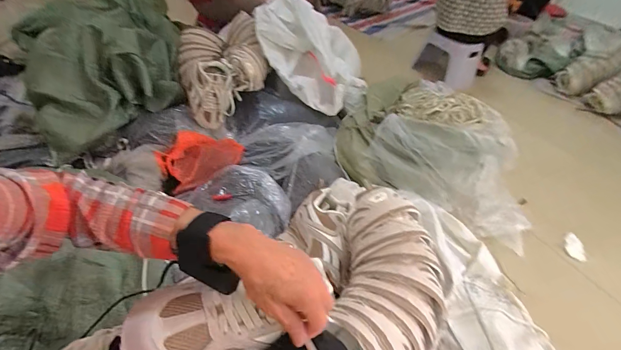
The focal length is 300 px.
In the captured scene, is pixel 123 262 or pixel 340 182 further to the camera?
pixel 340 182

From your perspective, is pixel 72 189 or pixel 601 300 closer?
pixel 72 189

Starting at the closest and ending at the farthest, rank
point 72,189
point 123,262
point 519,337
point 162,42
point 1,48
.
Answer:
point 72,189 → point 123,262 → point 519,337 → point 162,42 → point 1,48

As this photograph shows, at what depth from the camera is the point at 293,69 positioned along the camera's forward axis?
123.5 centimetres

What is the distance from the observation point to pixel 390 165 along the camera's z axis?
1.024m

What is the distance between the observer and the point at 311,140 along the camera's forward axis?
1.099 metres

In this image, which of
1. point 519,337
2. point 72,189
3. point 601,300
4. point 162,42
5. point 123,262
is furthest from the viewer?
point 162,42

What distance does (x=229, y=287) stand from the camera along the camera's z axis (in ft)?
1.062

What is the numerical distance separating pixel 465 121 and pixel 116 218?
3.906ft

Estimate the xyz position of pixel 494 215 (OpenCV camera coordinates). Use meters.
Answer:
(0.612, 0.133, 0.988)

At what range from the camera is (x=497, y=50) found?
2.243m

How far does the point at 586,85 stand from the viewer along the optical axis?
5.814ft

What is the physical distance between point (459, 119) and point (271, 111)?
0.720 m

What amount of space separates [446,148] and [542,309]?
21.46 inches

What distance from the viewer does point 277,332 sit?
34.5 cm

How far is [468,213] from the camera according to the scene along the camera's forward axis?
3.257ft

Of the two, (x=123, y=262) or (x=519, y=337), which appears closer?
(x=123, y=262)

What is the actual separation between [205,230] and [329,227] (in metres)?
0.322

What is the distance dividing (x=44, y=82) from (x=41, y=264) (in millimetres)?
1160

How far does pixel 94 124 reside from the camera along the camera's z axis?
39.34 inches

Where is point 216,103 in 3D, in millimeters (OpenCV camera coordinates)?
(-321, -243, 1008)

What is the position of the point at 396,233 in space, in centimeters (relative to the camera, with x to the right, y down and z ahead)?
(15.4, 10.5, 53.3)

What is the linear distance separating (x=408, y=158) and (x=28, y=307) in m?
1.066
